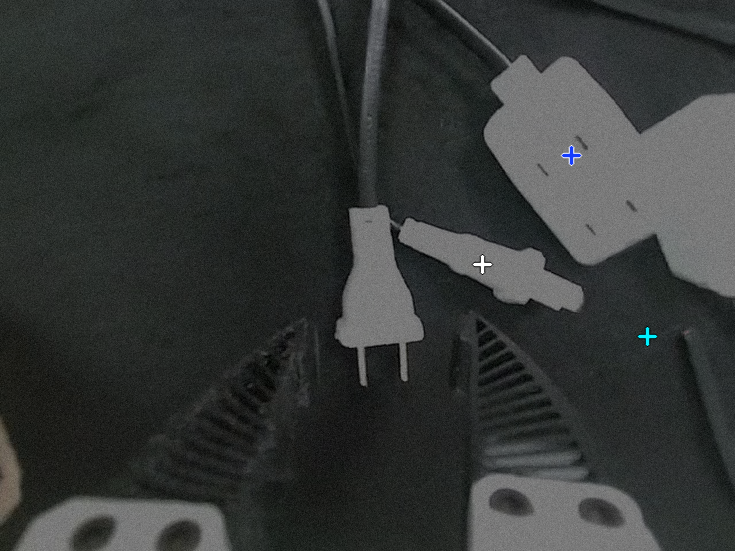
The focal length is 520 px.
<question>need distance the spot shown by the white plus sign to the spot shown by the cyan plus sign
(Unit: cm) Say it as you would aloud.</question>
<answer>Seven centimetres.</answer>
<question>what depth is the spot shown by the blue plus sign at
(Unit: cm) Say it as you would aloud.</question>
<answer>Fourteen centimetres.</answer>
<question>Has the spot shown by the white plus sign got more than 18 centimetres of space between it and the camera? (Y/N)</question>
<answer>N.</answer>
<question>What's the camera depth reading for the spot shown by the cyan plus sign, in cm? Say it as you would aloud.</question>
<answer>Seventeen centimetres.</answer>
